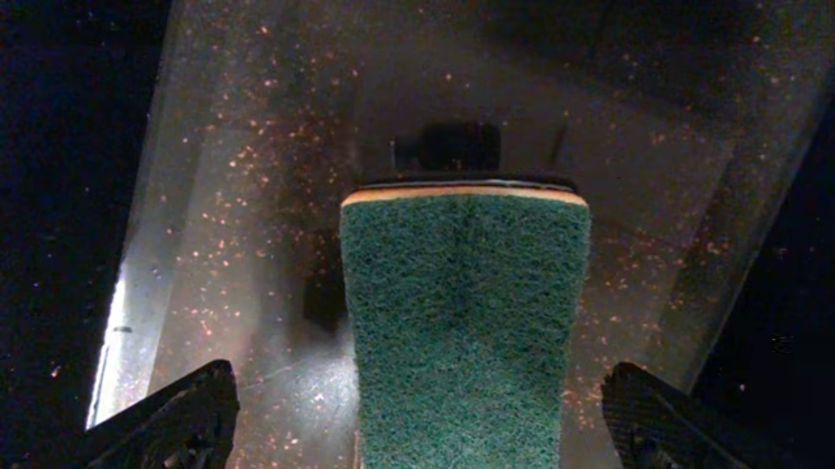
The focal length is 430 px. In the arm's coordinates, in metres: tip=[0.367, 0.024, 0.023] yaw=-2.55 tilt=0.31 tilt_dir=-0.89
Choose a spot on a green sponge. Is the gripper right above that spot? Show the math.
Green sponge: pixel (465, 325)
Going straight down, the gripper lands at: (416, 381)
Error right in the image ≈ 0.010 m
Error up in the image ≈ 0.014 m
Image right, in the arm's axes = (cos(yaw), sin(yaw)) = (cos(-2.55), sin(-2.55)) = (-0.830, -0.558)
Image up, in the arm's axes = (-sin(yaw), cos(yaw)) = (0.558, -0.830)
Move = error right * image right + error up * image up = 0.010 * (-0.830, -0.558) + 0.014 * (0.558, -0.830) = (0.000, -0.017) m
New position = tip + move = (0.367, 0.024) + (0.000, -0.017) = (0.367, 0.007) m
Distance to move = sqrt(0.000^2 + (-0.017)^2) = 0.017 m
Lined up (within 0.02 m)? 0.017 < 0.02, so yes
